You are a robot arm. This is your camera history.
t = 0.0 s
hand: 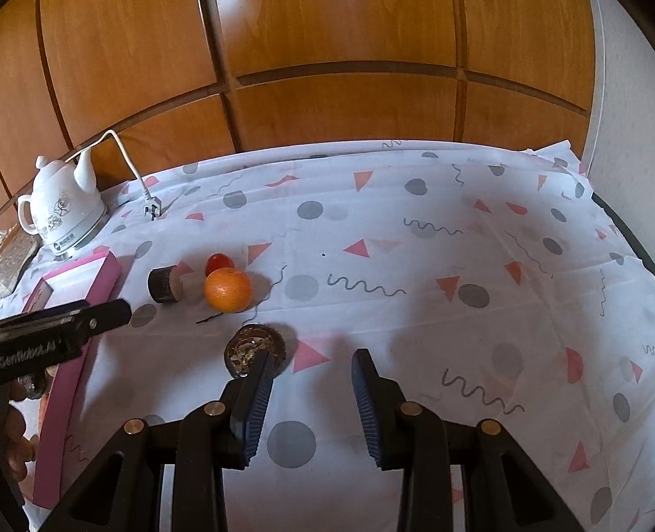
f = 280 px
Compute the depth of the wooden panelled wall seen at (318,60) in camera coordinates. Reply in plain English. 0.332 meters or so.
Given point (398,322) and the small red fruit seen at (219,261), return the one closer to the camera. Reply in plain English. Point (398,322).
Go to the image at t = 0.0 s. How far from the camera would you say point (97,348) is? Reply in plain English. Looks like 0.188 meters.
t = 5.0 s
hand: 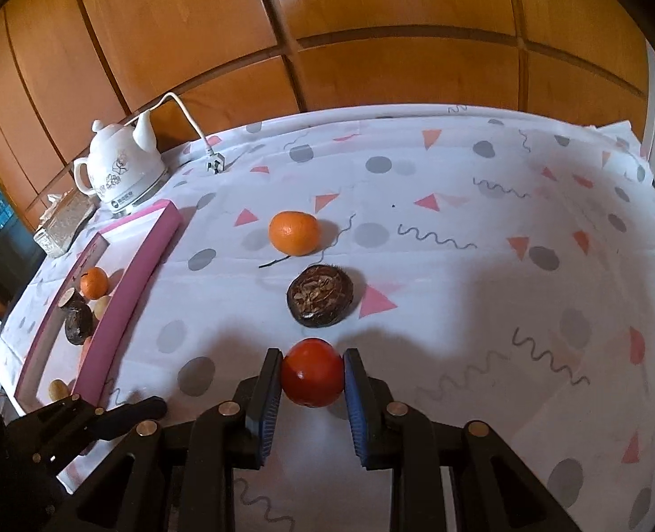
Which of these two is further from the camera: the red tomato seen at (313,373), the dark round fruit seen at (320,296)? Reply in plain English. The dark round fruit is farther.
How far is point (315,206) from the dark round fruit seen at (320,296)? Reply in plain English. It's about 0.128 meters.
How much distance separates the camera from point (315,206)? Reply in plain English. It's roughly 0.269 meters from the lens.
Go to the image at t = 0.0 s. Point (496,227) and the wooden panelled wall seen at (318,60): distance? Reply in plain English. Approximately 0.340 meters.
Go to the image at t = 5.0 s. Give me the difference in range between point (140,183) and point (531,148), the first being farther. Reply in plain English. Estimated 0.140 meters.
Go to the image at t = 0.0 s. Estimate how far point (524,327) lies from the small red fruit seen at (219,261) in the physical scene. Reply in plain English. Best guess: 0.277 meters.
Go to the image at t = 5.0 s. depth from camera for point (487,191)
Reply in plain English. It's 0.242 meters away.
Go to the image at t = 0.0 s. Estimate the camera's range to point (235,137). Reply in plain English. I'd estimate 0.416 meters.
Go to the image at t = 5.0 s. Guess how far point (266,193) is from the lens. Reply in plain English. Around 0.301 meters.
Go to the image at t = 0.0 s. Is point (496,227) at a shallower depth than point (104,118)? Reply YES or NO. YES
